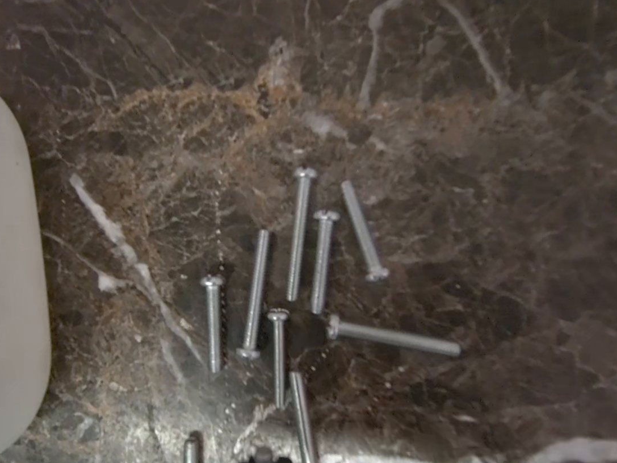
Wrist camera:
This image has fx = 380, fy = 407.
[request] Distance, pixel (464, 55) to pixel (608, 292)?
a. 184 millimeters
b. 85 millimeters
[reply] b. 85 millimeters
[request] Compute the norm of the vector from pixel (327, 426) to pixel (243, 313).
a. 29 millimeters
b. 48 millimeters
[reply] b. 48 millimeters
[request] What's the camera depth reading for pixel (452, 232)?
a. 137 millimeters
b. 397 millimeters
c. 674 millimeters
d. 233 millimeters
[reply] a. 137 millimeters
[request] Camera-to-pixel (243, 313) range?
a. 294 millimeters
b. 625 millimeters
c. 65 millimeters
d. 138 millimeters
[reply] d. 138 millimeters
[request] Pixel (466, 352) is how far from pixel (496, 86)?
a. 82 millimeters
b. 130 millimeters
[reply] a. 82 millimeters
[request] What's the distance to pixel (464, 55) from the camera position?
a. 93 millimeters
b. 140 millimeters
[reply] b. 140 millimeters
[request] Estimate the distance between the camera and pixel (608, 292).
a. 13 millimeters
b. 28 millimeters
c. 135 millimeters
d. 62 millimeters
[reply] c. 135 millimeters
[request] Pixel (327, 426) — depth?
a. 135 millimeters
b. 81 millimeters
c. 227 millimeters
d. 48 millimeters
[reply] a. 135 millimeters
